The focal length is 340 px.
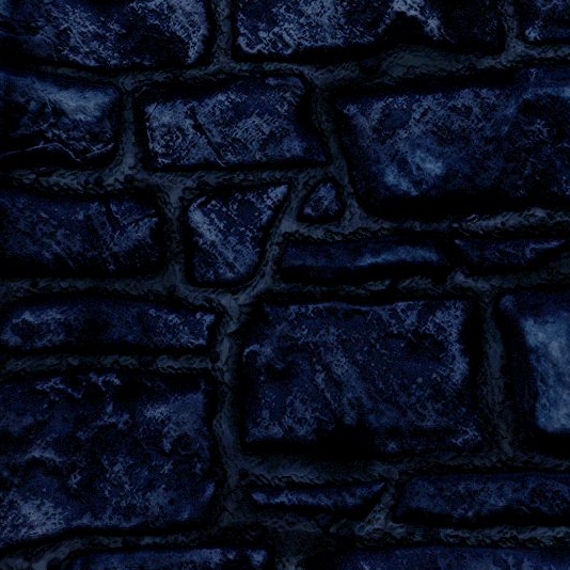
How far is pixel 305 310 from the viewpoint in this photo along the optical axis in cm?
125

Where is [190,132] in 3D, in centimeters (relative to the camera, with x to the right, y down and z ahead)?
(-37, -60, 130)

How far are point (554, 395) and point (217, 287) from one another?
1.24 metres

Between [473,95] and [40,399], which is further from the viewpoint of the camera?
[473,95]

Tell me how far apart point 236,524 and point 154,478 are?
0.32 m

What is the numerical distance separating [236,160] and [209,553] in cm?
139

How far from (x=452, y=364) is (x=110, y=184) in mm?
1431

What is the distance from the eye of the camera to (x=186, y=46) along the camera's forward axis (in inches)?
52.1

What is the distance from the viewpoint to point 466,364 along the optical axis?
1.23m

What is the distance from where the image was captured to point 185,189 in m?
1.29

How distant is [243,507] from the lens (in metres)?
1.21

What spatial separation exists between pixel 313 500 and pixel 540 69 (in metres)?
1.81

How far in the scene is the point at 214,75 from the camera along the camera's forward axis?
1.31 meters

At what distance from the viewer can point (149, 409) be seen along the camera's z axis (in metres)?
1.24

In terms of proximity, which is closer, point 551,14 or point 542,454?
point 542,454

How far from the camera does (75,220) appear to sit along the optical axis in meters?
1.26

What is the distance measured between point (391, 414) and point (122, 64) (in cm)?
169

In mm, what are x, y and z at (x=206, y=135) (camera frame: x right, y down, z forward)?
(-306, -588, 1299)

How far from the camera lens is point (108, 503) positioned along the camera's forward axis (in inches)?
48.1

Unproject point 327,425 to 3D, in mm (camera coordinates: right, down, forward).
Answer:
(147, 485, 1222)
